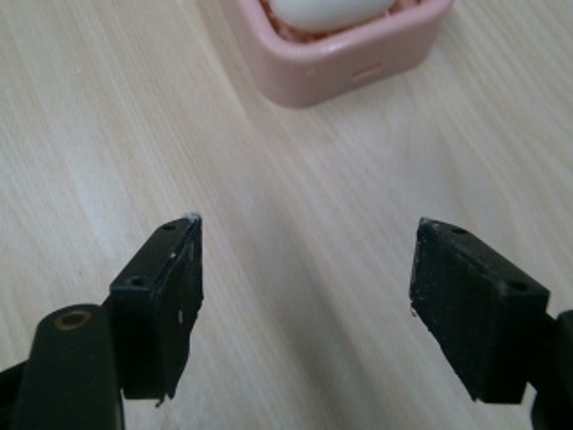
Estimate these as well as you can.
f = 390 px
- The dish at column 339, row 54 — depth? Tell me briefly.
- The camera sees the dish at column 339, row 54 at a depth of 0.147 meters.
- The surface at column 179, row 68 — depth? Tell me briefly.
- The camera sees the surface at column 179, row 68 at a depth of 0.178 meters.
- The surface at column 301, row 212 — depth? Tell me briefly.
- The camera sees the surface at column 301, row 212 at a depth of 0.164 meters.
